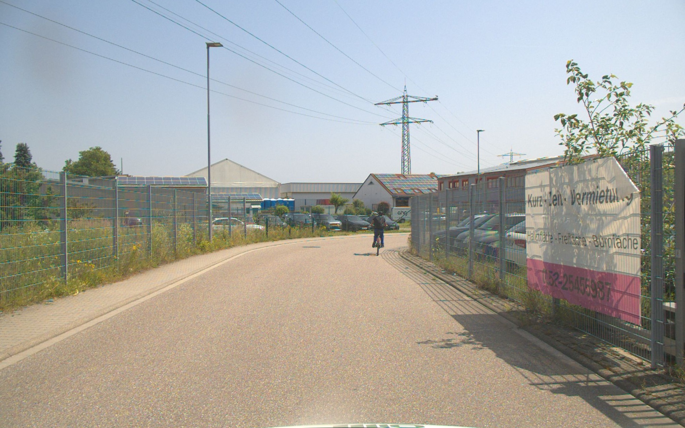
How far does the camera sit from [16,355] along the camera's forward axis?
19.6ft

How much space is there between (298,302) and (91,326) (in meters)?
3.36

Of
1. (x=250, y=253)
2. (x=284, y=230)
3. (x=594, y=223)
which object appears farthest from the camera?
(x=284, y=230)

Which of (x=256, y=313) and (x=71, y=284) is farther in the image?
(x=71, y=284)

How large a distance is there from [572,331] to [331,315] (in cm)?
336

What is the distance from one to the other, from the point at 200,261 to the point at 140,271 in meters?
3.43

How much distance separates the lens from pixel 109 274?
39.8ft

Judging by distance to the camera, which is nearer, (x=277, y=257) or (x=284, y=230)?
(x=277, y=257)

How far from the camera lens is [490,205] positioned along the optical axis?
1159 centimetres

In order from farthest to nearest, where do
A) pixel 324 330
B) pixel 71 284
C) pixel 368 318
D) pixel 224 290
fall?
pixel 224 290
pixel 71 284
pixel 368 318
pixel 324 330

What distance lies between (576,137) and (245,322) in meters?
5.12

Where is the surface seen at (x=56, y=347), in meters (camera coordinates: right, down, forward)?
(-3.22, 1.44, 6.36)

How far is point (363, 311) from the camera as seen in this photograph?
8881mm

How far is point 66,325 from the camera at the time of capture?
7418 millimetres

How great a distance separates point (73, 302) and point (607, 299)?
7.82 m

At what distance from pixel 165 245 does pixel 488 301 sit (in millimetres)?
9825

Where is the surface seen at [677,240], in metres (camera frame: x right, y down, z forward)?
(3.83, 0.34, 6.70)

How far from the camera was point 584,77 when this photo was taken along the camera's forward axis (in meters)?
7.41

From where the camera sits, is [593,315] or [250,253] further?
[250,253]

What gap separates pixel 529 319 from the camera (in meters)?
8.03

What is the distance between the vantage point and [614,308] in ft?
21.2

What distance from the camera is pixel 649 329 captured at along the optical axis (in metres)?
6.06

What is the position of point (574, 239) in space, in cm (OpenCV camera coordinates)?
(294, 37, 750)
